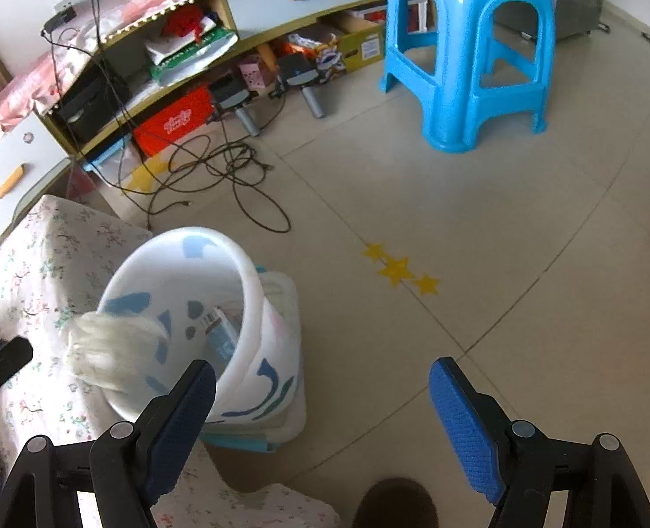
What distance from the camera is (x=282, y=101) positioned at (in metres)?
0.827

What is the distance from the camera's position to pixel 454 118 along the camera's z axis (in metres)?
0.573

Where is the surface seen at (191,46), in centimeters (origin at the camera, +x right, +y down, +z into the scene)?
(-35.3, -58.2, 60.5)

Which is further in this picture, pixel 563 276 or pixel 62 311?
pixel 563 276

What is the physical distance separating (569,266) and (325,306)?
1.687 ft

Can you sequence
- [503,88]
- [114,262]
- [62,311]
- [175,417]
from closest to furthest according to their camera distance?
[175,417]
[62,311]
[114,262]
[503,88]

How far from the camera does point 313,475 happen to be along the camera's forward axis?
1.320 feet

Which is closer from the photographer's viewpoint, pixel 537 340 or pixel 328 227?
pixel 537 340

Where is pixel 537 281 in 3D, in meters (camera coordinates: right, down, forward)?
(0.409, 0.031, 0.485)

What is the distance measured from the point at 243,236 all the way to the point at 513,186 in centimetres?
61.5

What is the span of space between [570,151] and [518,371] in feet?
2.160

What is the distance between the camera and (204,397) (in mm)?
89

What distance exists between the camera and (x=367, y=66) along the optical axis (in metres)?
0.857

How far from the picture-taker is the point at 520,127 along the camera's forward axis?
0.673m

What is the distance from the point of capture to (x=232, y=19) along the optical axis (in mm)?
600

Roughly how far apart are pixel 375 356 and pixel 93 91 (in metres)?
0.915

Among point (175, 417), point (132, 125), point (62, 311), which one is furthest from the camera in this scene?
point (132, 125)

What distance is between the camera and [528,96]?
54.5 cm

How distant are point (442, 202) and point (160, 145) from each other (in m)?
0.811

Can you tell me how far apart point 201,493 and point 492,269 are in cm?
56.7

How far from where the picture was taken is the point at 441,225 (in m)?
0.569

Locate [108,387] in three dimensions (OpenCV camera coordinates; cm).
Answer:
(-20.7, 11.8, 22.1)
